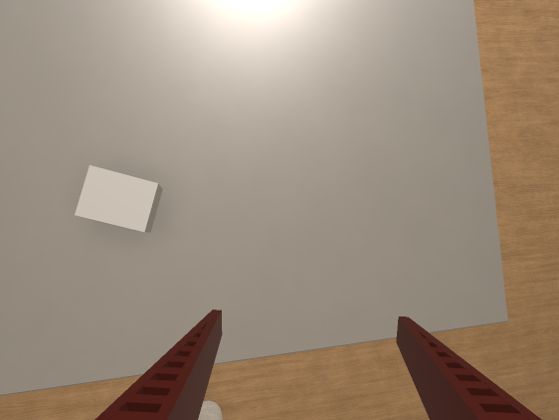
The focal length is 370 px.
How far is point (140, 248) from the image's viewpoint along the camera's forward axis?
439mm

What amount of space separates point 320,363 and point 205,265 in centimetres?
89.1

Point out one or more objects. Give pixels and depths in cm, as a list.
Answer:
- block (118,199): 38.8 cm

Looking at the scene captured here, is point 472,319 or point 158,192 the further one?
point 472,319

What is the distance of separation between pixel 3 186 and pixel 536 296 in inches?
63.93

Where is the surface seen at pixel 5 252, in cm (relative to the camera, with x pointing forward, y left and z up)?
(40.7, 30.9, -4.8)

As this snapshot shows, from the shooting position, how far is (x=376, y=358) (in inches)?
48.95

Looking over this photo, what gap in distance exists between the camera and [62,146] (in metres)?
0.427

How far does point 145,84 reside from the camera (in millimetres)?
453

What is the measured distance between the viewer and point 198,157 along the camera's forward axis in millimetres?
460

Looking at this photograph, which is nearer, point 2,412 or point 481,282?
point 481,282

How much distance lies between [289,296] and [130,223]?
213 millimetres

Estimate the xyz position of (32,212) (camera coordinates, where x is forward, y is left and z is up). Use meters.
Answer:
(0.416, 0.283, -0.003)

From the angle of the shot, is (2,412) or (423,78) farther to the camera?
(2,412)

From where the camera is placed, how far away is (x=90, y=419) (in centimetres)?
104.5

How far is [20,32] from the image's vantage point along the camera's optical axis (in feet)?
1.398

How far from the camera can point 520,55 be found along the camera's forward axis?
144.6cm

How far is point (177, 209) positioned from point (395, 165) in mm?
297
